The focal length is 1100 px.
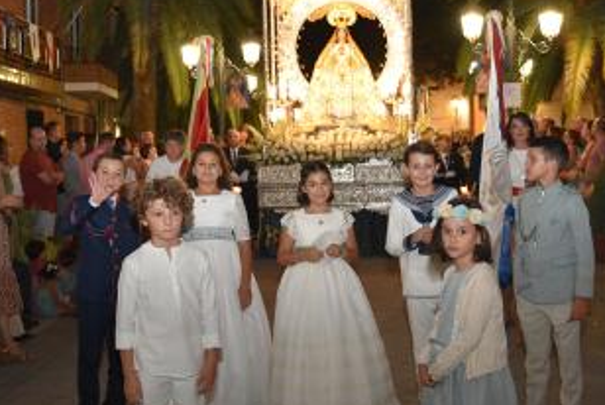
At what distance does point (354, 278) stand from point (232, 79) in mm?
16278

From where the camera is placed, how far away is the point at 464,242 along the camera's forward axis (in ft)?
16.1

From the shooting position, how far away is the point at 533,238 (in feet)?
21.6

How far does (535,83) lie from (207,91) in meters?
14.4

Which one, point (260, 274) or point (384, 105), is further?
point (384, 105)

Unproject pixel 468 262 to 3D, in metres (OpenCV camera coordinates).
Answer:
(0.74, 0.27, 4.95)

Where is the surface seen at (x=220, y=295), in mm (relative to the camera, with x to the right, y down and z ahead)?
(-524, 599, 7048)

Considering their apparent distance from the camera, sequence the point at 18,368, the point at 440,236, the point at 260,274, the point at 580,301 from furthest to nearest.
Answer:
the point at 260,274 → the point at 18,368 → the point at 580,301 → the point at 440,236

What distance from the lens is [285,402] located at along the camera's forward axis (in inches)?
270

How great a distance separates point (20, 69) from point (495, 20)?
811 inches

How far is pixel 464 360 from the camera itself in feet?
15.9

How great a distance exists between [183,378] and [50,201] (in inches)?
327

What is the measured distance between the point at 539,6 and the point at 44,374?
16.7 m

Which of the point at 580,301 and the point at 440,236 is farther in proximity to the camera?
the point at 580,301

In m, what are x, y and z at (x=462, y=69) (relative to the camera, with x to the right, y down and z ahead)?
(3.72, -3.09, 25.61)

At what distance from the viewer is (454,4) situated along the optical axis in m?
43.0

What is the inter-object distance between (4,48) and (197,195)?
68.9ft

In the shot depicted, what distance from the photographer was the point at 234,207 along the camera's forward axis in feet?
23.2

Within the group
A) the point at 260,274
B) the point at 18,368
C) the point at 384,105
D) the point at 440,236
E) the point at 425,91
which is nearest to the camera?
the point at 440,236

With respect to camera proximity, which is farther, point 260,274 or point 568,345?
point 260,274

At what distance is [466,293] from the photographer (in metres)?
4.82

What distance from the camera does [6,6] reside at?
30637 millimetres

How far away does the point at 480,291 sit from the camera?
4804mm
